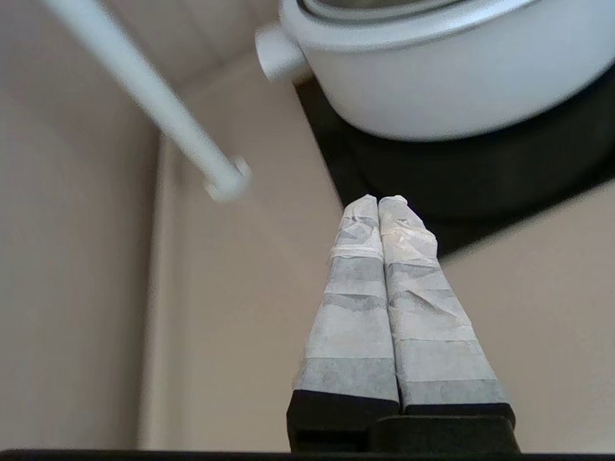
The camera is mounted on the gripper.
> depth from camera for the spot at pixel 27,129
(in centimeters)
It's 39.6 cm away.
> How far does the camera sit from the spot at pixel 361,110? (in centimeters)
The camera is 38.3 cm from the spot at pixel 361,110.
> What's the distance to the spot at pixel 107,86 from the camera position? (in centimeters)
Roughly 54.5 cm from the viewpoint.
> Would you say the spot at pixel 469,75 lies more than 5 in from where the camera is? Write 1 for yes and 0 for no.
1
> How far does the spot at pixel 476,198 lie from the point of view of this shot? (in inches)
The spot at pixel 476,198 sits about 12.8 in away.
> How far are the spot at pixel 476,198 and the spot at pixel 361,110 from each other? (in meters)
My estimate is 0.135 m.
